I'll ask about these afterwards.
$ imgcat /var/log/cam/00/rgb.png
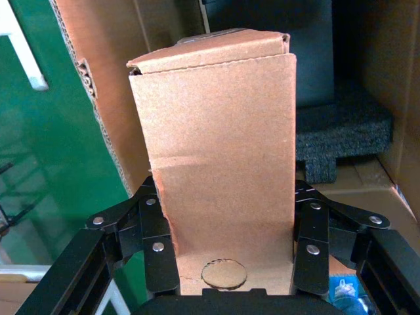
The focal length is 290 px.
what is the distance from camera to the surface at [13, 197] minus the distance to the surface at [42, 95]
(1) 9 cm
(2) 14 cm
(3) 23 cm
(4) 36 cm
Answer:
4
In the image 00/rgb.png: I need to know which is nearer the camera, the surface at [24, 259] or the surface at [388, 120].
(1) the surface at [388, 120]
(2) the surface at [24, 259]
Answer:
1
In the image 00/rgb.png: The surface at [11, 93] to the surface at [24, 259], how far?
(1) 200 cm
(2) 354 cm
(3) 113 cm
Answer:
3
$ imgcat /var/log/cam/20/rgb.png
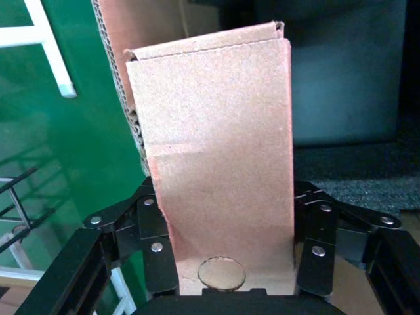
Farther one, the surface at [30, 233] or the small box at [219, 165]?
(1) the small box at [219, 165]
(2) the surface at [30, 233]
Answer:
2
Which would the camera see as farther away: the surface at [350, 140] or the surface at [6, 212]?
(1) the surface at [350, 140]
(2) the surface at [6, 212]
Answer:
2
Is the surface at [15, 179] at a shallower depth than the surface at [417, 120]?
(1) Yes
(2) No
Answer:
2
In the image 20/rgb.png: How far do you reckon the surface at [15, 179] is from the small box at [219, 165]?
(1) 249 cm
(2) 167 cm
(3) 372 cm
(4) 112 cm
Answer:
2
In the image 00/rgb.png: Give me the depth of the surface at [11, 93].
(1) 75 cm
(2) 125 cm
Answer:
2
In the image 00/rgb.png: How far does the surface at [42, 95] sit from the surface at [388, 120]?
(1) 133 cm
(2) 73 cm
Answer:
1
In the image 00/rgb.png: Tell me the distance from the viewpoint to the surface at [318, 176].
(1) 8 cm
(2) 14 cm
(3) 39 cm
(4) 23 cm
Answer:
3
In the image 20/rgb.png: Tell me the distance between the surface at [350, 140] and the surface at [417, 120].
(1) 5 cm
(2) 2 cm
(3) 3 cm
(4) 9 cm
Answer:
4
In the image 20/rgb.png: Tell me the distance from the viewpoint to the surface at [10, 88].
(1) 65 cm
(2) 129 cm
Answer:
2
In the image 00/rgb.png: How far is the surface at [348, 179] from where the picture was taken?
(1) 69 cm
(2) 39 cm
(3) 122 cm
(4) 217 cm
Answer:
2
